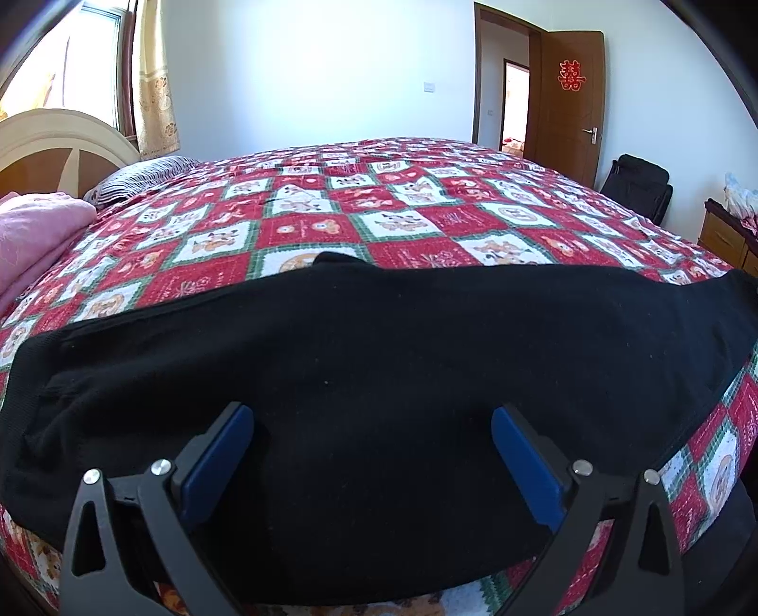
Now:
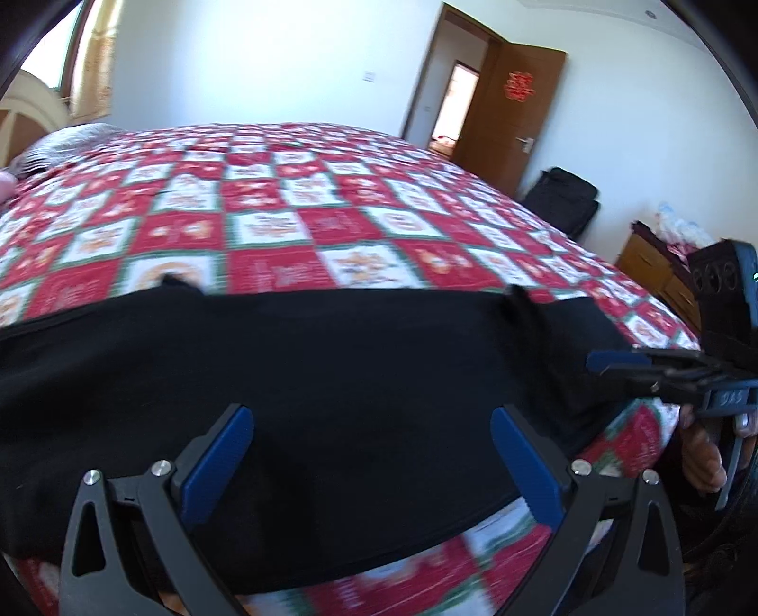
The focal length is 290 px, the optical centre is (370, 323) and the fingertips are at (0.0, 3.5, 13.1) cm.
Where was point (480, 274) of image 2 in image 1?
[600, 257]
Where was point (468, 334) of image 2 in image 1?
[620, 305]
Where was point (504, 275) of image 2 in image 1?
[618, 257]
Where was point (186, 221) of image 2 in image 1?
[308, 220]
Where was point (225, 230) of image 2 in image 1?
[354, 226]
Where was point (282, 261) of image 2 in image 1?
[425, 250]
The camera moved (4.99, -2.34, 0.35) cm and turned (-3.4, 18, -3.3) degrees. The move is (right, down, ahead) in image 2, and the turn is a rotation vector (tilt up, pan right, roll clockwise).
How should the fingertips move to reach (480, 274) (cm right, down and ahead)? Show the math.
Same point in image 1: (600, 257)
Lens distortion: too large to triangulate
Depth by eye ≈ 29.4 cm
Right of the camera ≈ 11.8 cm
Down from the camera ≈ -5.3 cm
Offset = (right, down, depth) − fingertips = (11.8, -5.3, 29.4) − (0.0, 3.5, 13.1) = (11.8, -8.8, 16.3) cm
If I closed now, would that point be between the fingertips? no
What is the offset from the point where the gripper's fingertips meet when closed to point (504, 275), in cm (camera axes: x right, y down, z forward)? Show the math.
Same point in image 1: (618, 257)
Lens distortion: too large to triangulate
Depth by eye ≈ 31.5 cm
Right of the camera ≈ 15.9 cm
Down from the camera ≈ -5.7 cm
Offset = (right, down, depth) − fingertips = (15.9, -5.7, 31.5) − (0.0, 3.5, 13.1) = (15.9, -9.2, 18.4) cm
If I closed now, would that point be between the fingertips? no
